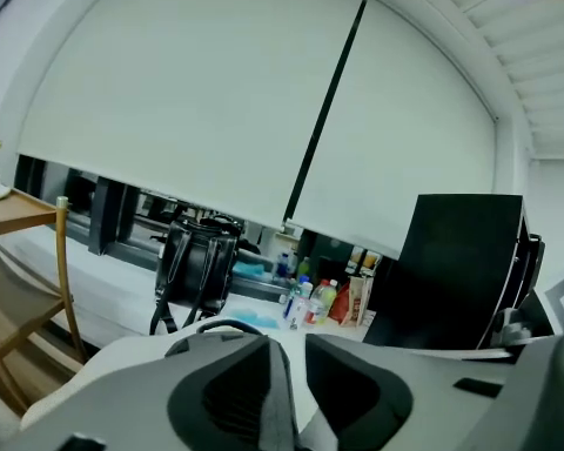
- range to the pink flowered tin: No pink flowered tin visible
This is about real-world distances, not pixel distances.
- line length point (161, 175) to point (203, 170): 0.17 meters
